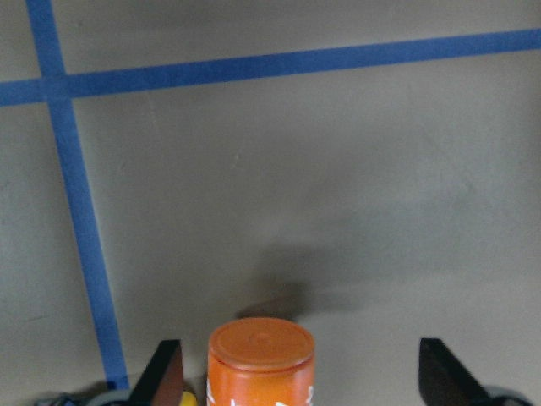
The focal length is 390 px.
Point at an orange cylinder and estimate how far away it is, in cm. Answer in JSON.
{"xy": [259, 355], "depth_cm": 16.3}
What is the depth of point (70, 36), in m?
0.167
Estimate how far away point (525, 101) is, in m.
0.199
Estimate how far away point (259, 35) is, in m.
0.177
